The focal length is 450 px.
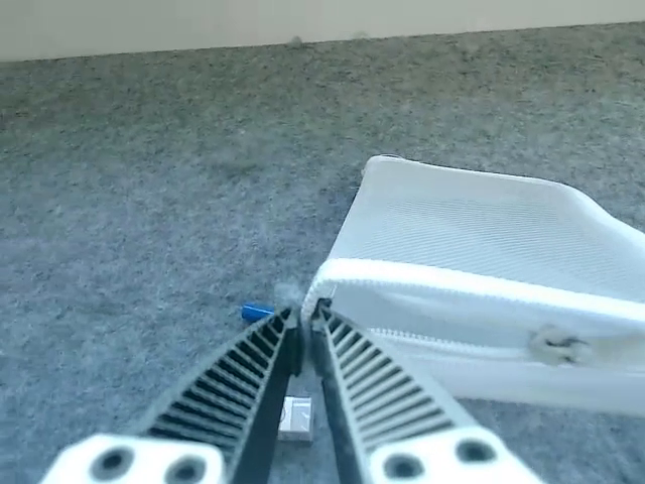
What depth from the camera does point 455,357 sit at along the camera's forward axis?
13.6 centimetres

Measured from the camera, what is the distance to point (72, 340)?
0.26 metres

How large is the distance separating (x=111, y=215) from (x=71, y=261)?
41 millimetres

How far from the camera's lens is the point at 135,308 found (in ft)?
0.88

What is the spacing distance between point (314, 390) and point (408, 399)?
149mm

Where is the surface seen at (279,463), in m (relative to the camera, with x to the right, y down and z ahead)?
(-0.020, 0.103, 0.213)

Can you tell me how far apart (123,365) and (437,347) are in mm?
182

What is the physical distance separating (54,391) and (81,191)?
5.94 inches

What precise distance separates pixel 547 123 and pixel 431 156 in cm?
9.9

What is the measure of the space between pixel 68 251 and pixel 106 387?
104mm

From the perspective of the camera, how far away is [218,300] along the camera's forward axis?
0.877 ft

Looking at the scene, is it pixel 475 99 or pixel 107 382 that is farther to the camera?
pixel 475 99

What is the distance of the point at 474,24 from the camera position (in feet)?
1.46

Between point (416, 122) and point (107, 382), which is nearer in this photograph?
point (107, 382)

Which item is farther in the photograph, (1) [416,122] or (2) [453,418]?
(1) [416,122]

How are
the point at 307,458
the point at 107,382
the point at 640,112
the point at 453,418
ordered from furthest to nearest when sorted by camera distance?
1. the point at 640,112
2. the point at 107,382
3. the point at 307,458
4. the point at 453,418

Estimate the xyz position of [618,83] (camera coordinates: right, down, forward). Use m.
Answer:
(0.249, -0.134, 0.383)

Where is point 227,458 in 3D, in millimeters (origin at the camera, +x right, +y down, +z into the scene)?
(-16, 37, 78)

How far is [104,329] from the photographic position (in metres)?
0.26

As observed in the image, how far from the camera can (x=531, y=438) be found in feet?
0.70

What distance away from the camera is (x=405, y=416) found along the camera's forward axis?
8.9 cm

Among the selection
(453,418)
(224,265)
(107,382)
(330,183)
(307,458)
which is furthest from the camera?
(330,183)

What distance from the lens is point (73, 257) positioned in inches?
11.50
